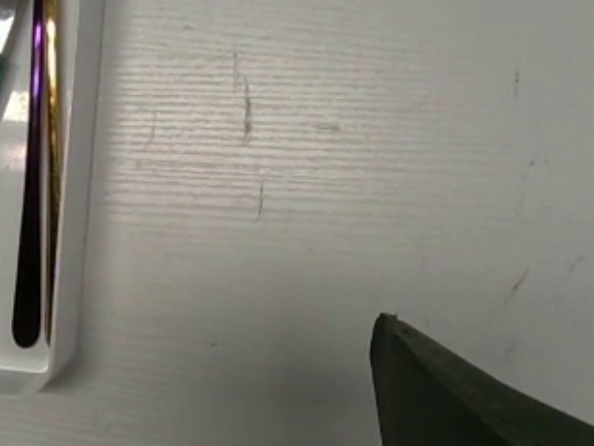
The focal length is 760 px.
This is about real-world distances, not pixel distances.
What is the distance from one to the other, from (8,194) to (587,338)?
23.9 centimetres

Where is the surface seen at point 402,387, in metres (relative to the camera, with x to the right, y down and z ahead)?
(0.018, 0.028, 0.132)

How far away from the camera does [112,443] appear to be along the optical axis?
0.30 m

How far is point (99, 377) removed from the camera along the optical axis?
12.00 inches

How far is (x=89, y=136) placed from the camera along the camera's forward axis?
0.988 ft

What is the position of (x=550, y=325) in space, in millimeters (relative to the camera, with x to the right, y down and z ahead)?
(99, 41, 310)

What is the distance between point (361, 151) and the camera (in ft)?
1.01

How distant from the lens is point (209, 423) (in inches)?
12.07

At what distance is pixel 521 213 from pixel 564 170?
0.90 inches

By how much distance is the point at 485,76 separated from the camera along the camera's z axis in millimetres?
308

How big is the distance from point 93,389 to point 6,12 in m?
0.16

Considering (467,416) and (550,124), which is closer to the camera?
(467,416)

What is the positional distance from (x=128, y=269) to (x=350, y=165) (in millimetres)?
99

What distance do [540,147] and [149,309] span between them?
0.17 meters

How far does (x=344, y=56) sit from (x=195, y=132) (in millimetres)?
66

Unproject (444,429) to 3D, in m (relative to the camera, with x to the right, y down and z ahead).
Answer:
(0.021, 0.029, 0.110)

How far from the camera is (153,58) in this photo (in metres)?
0.30

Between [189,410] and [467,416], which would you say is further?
[189,410]

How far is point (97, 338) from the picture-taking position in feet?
1.00

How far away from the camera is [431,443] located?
0.380ft
